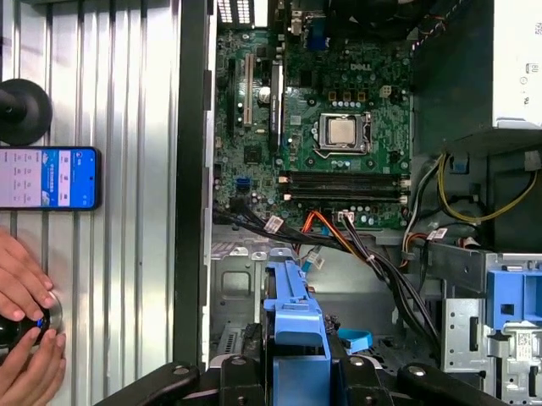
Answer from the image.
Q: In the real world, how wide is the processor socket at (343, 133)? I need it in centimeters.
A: 6.5 centimeters
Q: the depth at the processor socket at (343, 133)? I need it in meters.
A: 0.411 meters
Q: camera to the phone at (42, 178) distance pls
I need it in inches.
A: 16.1 inches
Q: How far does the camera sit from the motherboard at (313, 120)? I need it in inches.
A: 16.3 inches
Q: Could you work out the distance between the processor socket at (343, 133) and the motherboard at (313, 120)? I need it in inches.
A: 1.6 inches
